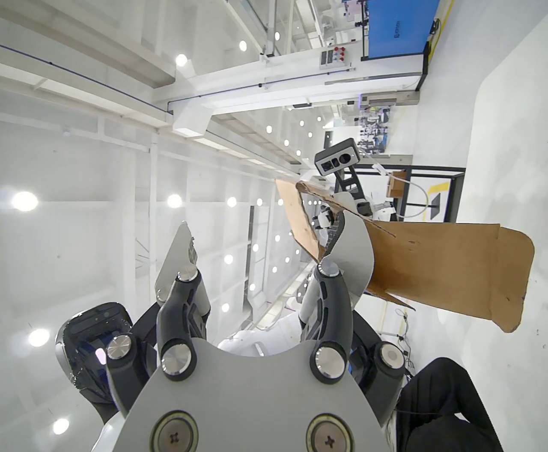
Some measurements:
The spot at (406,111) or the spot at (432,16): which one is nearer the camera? spot at (432,16)
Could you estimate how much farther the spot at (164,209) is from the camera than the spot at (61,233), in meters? 0.95
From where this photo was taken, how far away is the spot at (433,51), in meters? 2.74
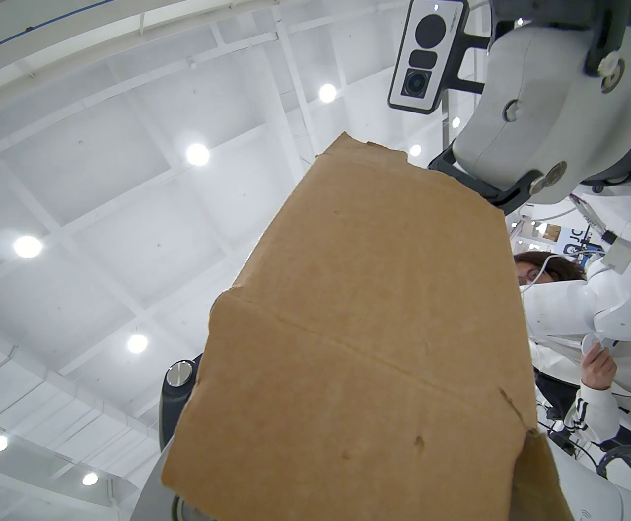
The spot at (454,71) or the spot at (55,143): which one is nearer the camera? spot at (454,71)
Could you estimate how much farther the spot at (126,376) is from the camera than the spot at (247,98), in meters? 0.97
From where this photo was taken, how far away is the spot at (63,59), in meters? 2.60
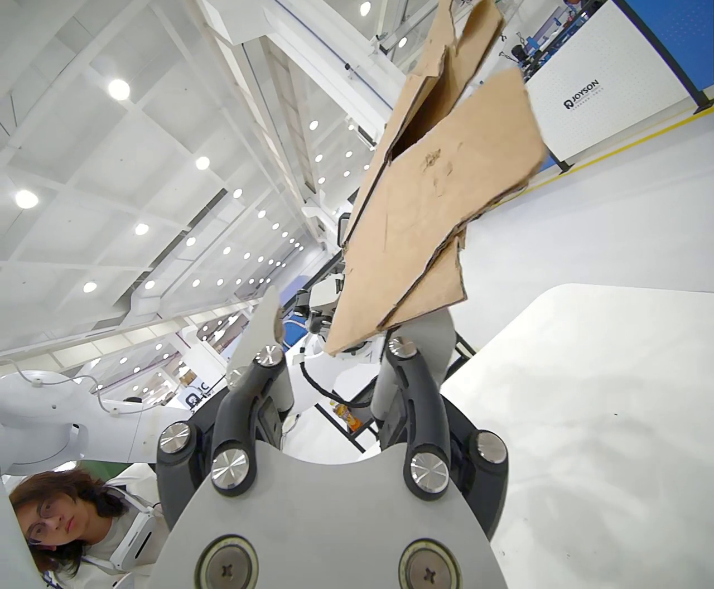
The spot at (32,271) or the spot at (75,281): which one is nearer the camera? spot at (32,271)
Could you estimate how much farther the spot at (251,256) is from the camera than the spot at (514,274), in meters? 3.75
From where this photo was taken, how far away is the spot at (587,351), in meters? 0.35
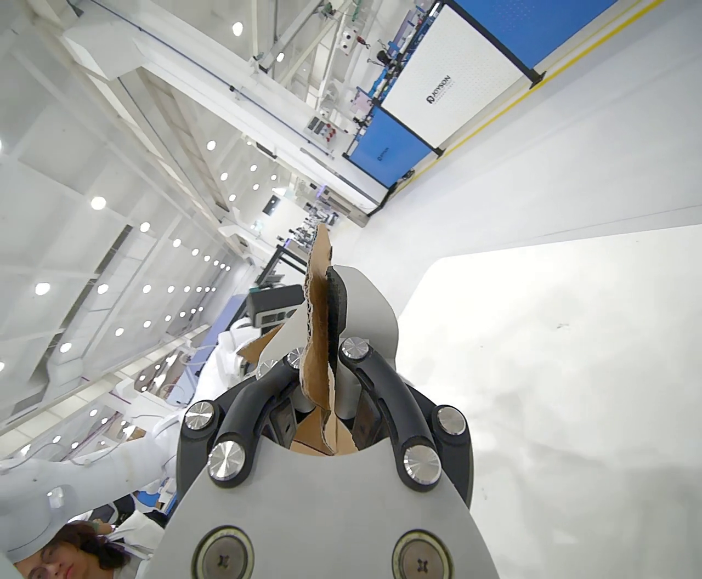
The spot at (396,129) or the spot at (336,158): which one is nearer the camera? spot at (396,129)
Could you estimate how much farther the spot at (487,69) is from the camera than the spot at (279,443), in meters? 2.24
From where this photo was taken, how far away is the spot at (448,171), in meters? 2.92
